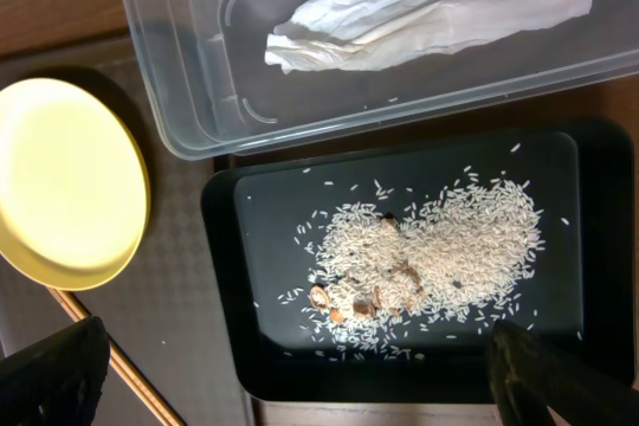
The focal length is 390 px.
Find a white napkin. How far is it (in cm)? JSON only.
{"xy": [414, 28], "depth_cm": 24.2}
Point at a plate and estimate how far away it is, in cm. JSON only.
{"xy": [58, 184], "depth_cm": 35.0}
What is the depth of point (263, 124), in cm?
29.6
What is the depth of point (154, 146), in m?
0.323
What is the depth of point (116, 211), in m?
0.342
